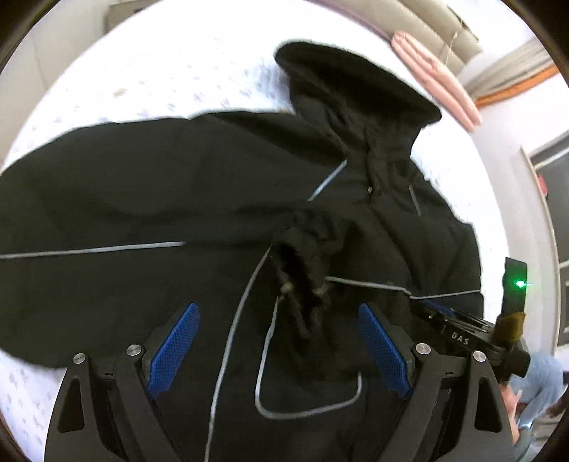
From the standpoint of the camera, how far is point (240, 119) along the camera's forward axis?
0.185 metres

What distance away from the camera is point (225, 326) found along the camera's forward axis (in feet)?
0.445

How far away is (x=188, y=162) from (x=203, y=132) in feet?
0.116

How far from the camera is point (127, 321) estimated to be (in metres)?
0.104

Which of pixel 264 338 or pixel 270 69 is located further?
pixel 270 69

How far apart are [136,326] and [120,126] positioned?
0.550 ft

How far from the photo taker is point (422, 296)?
0.218 meters

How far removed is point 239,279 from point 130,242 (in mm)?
81

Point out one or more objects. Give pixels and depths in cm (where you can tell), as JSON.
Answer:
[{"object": "pink pillow", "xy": [437, 78]}, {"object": "bunched cuff", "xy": [306, 270]}, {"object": "white patterned bed sheet", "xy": [171, 68]}, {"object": "pocket", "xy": [309, 409], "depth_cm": 13.9}, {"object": "black jacket", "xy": [142, 185], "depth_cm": 13.4}]

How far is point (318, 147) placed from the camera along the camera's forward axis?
0.207 metres

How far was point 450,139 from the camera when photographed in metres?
0.551

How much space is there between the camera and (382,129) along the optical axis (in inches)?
10.40

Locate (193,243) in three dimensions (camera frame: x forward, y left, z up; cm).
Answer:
(14.1, 5.9, -0.1)

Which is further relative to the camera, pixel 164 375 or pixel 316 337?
pixel 316 337

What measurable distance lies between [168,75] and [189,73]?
1.17 inches

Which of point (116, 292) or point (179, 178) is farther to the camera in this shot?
point (179, 178)

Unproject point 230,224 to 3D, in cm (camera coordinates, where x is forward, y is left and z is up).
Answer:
(15.7, 3.6, 1.3)

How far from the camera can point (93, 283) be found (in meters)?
0.100
